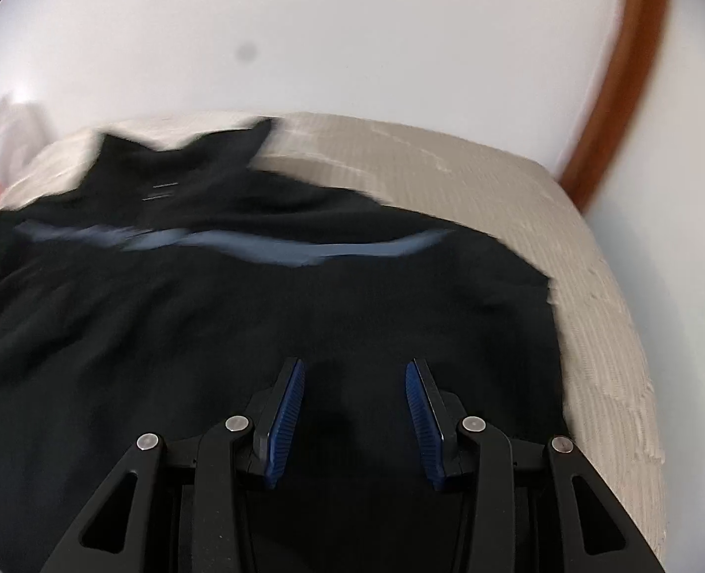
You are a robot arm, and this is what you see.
Which of pixel (456, 360) or pixel (450, 173) is the shorter distance from the camera? Tell me briefly. Weighing pixel (456, 360) against pixel (450, 173) for camera distance, the nearer is pixel (456, 360).
does pixel (161, 84) sit further than 20 cm away from the lens yes
Between pixel (514, 69) and pixel (128, 319), which is nearer the lens? Tell me briefly. In the depth comparison of pixel (128, 319) and pixel (514, 69), the closer one is pixel (128, 319).
